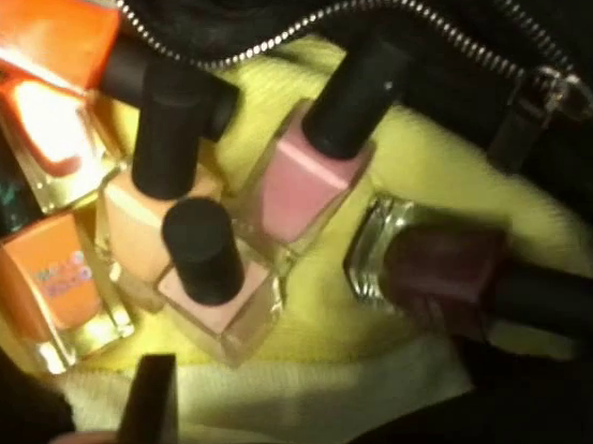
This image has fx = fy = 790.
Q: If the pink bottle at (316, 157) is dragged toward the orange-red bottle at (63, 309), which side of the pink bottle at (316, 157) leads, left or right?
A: Left.
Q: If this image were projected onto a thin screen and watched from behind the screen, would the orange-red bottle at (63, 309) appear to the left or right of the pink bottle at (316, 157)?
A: Right.
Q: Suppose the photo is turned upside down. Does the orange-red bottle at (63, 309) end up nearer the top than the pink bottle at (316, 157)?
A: Yes.
